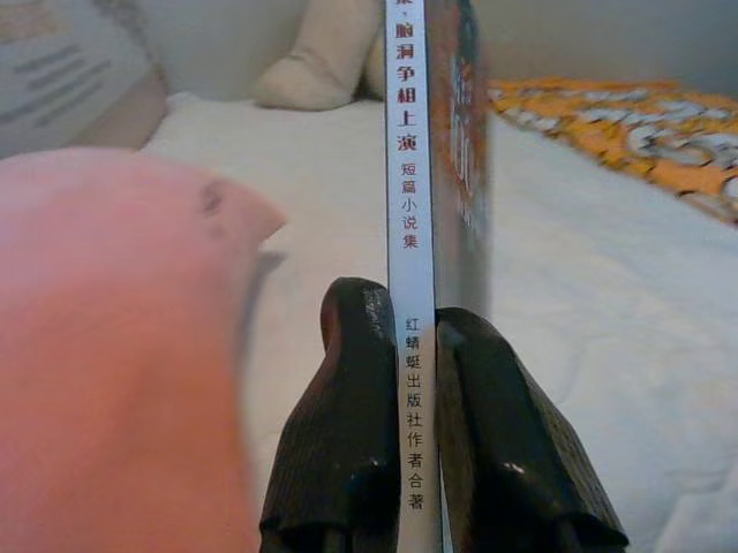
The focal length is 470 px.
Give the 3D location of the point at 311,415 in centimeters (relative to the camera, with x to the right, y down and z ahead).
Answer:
(-0.9, 1.9, 6.6)

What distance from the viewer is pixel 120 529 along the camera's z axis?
15.9cm

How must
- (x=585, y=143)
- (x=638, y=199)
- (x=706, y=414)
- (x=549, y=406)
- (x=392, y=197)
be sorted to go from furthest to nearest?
(x=585, y=143)
(x=638, y=199)
(x=706, y=414)
(x=392, y=197)
(x=549, y=406)

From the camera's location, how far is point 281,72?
3.508 feet

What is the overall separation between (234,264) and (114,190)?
0.285ft

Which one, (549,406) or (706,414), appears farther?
(706,414)

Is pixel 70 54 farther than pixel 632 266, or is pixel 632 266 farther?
pixel 70 54

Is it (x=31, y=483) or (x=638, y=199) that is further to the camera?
(x=638, y=199)

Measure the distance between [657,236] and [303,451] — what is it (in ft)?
2.04

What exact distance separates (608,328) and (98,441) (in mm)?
388

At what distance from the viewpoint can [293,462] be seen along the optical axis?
0.06 metres

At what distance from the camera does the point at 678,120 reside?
1.00 m

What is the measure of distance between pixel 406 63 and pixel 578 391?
0.31 meters

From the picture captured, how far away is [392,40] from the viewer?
0.325 feet

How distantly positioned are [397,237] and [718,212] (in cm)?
70.1

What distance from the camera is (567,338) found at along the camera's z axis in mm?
398

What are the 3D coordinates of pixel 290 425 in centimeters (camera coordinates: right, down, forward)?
(-1.2, 2.2, 6.9)

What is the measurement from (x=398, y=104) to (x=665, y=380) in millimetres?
361

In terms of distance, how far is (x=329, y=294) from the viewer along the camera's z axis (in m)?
0.10

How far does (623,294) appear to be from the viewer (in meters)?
0.46

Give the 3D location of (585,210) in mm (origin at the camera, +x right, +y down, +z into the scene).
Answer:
(284, -90, 634)

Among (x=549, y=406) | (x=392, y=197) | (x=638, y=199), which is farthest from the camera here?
(x=638, y=199)

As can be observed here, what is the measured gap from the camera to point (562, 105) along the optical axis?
1.14m
